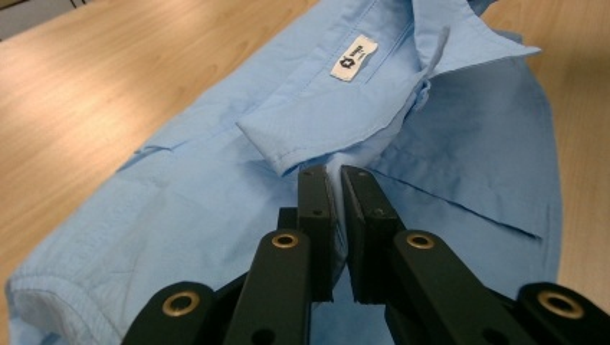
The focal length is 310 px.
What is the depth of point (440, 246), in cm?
6.8
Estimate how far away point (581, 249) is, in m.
0.182
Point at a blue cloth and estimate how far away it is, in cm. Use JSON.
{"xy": [438, 118], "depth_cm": 24.6}
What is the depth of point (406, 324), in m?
0.066
